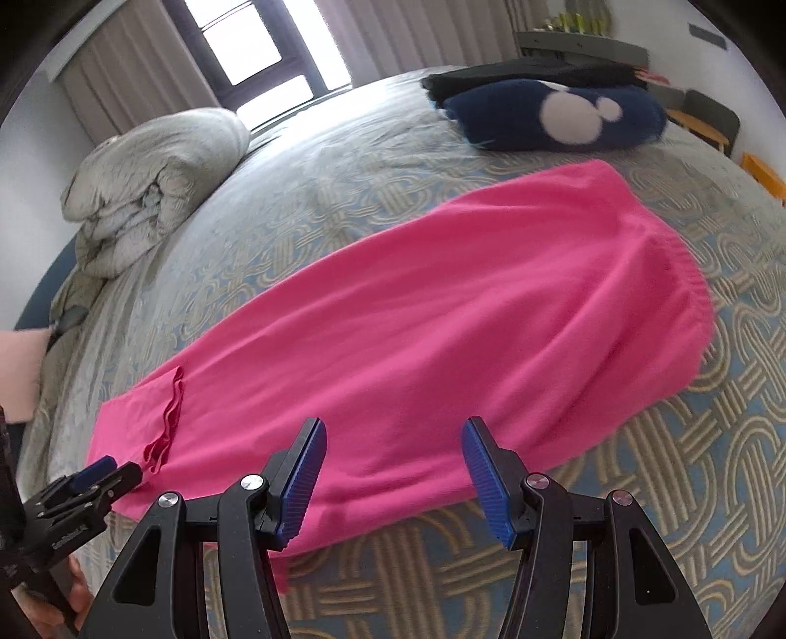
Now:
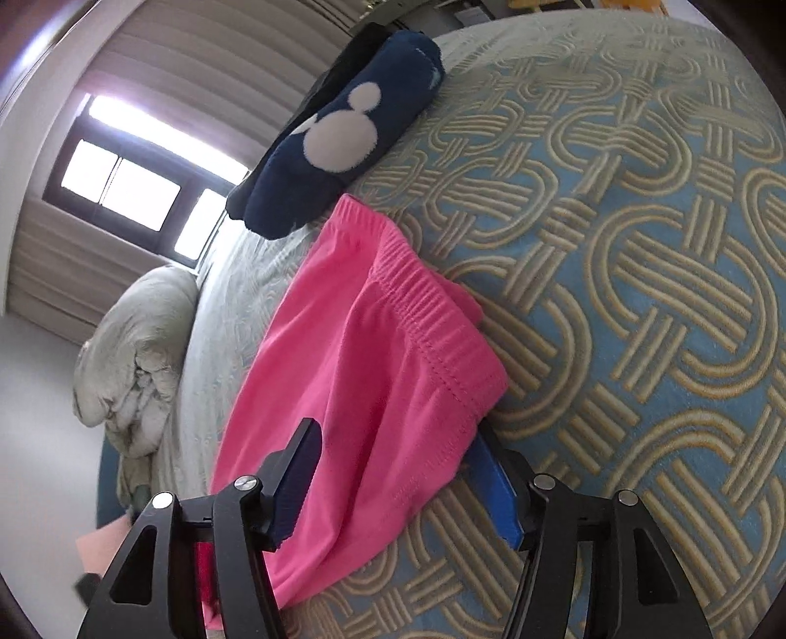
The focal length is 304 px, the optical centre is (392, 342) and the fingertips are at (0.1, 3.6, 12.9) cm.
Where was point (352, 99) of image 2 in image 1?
[600, 103]
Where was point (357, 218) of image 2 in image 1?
[614, 185]
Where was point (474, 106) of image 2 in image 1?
[668, 179]
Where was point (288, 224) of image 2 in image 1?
[484, 137]
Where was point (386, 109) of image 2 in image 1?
[614, 129]
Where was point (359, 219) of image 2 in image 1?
[615, 187]
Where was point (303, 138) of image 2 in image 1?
[550, 93]
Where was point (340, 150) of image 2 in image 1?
[566, 124]
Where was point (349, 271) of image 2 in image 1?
[576, 210]
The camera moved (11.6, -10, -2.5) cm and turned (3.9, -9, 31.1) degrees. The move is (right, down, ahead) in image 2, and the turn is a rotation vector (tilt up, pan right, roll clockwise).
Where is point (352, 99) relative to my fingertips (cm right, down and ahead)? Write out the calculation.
Match in image 1: (600, 103)
Lens distortion: too large to triangulate
Depth by eye: about 19.1 cm
Right of the camera: about -3.3 cm
Down from the camera: about -20.3 cm
From the fingertips = (right, down, depth) - fingertips = (-3.3, -20.3, 19.1) - (0.1, 3.6, 12.9) = (-3.4, -23.9, 6.2) cm
Between the fingers? no
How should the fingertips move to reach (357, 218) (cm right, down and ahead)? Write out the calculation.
Match in image 1: (614, 185)
Lens distortion: too large to triangulate
Depth by eye: about 17.0 cm
Right of the camera: about -2.1 cm
Down from the camera: about -7.4 cm
From the fingertips = (right, down, depth) - fingertips = (-2.1, -7.4, 17.0) - (0.1, 3.6, 12.9) = (-2.2, -11.0, 4.1) cm
Between the fingers? no
